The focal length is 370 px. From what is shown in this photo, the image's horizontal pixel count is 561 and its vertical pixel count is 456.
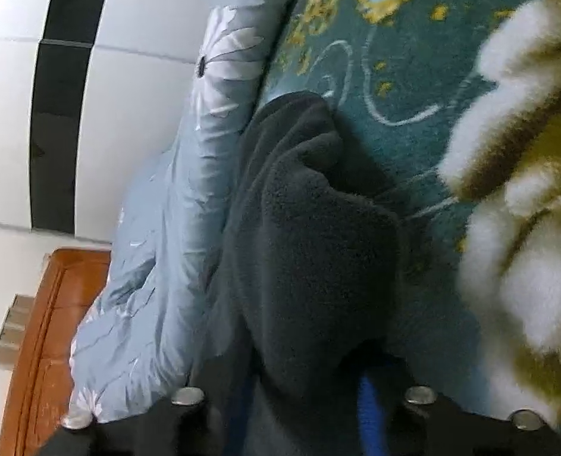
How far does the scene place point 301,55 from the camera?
0.327 meters

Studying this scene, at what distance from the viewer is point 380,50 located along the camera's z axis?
193 millimetres

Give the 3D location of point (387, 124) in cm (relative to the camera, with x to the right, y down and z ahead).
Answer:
(5.6, -5.4, 18.1)

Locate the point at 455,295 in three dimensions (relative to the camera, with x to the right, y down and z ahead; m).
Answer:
(0.064, 0.025, 0.121)

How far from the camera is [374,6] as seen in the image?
20.3 centimetres

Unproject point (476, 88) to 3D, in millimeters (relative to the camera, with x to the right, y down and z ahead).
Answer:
(76, -55, 120)

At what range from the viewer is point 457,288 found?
121 mm

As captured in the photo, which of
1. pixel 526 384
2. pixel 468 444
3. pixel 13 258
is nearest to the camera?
pixel 468 444

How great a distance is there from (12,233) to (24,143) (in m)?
0.561

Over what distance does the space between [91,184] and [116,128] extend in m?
0.336

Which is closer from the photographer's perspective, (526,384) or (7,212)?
(526,384)

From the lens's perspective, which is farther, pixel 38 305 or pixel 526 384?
pixel 38 305

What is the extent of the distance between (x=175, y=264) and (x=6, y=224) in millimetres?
1778

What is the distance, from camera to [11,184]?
1589 mm

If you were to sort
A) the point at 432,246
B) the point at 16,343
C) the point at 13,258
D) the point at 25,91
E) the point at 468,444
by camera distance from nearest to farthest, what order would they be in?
the point at 468,444 → the point at 432,246 → the point at 16,343 → the point at 25,91 → the point at 13,258

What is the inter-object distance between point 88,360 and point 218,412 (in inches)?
39.06

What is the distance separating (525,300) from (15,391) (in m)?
1.430

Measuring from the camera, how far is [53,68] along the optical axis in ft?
4.403

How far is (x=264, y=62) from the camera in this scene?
429 millimetres

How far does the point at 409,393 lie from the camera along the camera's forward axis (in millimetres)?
81

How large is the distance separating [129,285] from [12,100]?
124.6 cm

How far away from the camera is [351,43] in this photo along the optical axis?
23.1cm

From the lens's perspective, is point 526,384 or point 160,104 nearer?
point 526,384
